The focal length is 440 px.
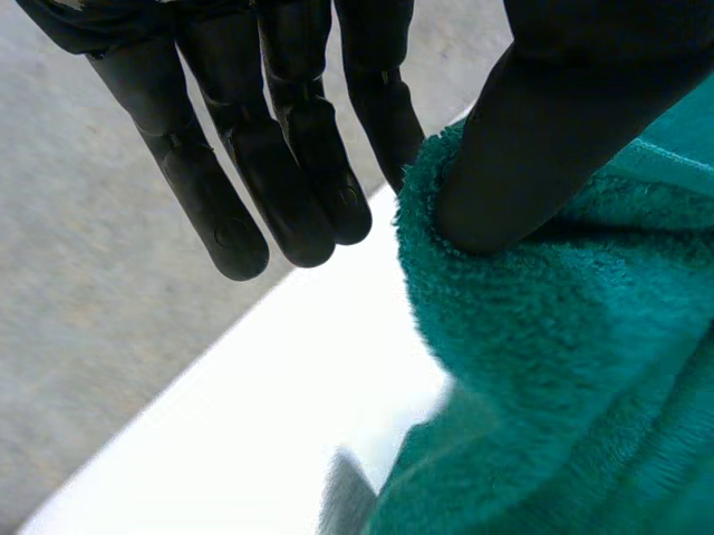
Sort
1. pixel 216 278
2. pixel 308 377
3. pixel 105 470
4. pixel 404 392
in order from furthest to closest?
pixel 216 278 → pixel 105 470 → pixel 308 377 → pixel 404 392

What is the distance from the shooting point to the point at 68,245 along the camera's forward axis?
0.56m

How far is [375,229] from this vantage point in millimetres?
595

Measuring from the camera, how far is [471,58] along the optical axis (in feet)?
2.69

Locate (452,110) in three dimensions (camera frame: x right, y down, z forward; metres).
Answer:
(0.175, -0.298, 0.811)

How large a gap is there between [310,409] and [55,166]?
46.1cm

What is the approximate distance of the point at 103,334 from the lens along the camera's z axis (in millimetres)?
584

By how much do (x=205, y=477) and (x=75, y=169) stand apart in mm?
426

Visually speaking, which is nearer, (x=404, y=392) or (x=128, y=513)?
(x=404, y=392)

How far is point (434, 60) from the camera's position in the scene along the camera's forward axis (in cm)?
78.3

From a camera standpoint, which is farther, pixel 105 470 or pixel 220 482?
pixel 105 470

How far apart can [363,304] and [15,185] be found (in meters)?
0.45

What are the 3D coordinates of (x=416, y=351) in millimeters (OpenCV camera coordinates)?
(43, 59, 324)

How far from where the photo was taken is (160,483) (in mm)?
404

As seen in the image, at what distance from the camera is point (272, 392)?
16.06 inches

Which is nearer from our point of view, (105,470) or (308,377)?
(308,377)

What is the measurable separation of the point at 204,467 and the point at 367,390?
171 millimetres

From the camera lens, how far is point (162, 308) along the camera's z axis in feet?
2.02

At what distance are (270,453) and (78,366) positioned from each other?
1.265ft

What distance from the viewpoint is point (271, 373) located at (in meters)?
0.44

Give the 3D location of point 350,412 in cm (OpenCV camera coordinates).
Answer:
(-0.5, 10.2, 31.4)

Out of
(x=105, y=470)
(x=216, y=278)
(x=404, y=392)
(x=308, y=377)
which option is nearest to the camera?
(x=404, y=392)

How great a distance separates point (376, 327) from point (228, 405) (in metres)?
0.18
